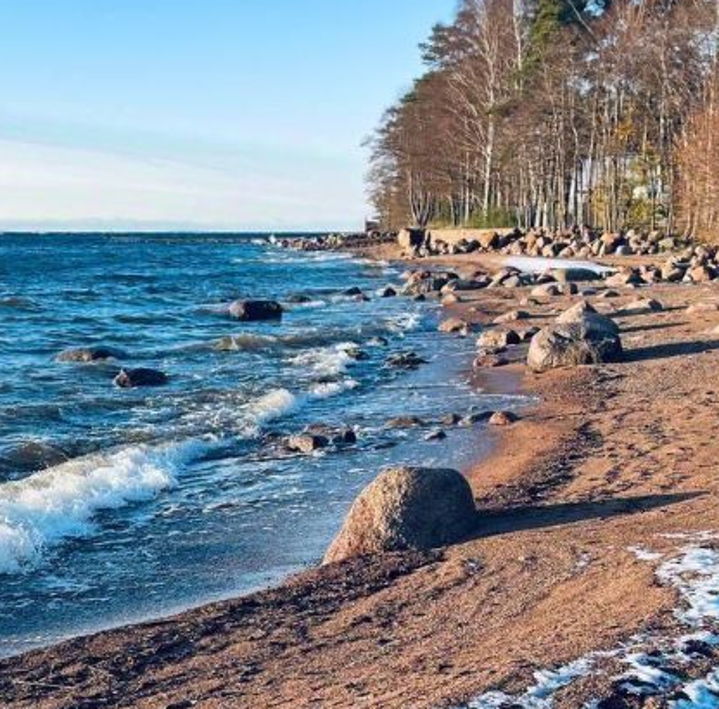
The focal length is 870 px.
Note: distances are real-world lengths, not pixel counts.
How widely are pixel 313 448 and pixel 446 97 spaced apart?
2080 inches

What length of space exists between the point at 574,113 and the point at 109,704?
49.2 m

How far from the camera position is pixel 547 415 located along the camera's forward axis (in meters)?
14.3

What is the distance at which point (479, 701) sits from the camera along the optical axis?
4.60m

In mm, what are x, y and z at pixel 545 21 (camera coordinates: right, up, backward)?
(11343, 20505, -54746)

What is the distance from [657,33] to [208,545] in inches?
1599

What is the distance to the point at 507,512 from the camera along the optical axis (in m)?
9.30

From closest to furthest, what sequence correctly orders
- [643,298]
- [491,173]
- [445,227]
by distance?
1. [643,298]
2. [491,173]
3. [445,227]

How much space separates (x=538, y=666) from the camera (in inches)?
199

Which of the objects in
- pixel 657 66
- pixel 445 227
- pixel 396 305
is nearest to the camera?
pixel 396 305

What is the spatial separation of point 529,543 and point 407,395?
9123 mm

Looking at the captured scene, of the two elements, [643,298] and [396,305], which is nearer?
[643,298]

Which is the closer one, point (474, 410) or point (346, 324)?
point (474, 410)

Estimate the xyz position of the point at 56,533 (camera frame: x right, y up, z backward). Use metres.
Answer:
(-3.32, -1.96, -9.32)

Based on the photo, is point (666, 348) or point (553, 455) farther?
point (666, 348)

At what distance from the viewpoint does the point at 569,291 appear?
30921 mm

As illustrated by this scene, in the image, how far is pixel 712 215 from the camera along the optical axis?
118 feet

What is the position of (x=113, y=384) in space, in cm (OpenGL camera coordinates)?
(-536, -66, -1858)

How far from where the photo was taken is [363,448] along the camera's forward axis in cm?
1299

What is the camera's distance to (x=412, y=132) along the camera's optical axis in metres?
68.2

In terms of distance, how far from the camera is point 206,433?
46.2ft

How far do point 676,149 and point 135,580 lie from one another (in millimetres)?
37508

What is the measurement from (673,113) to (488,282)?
15.9 meters
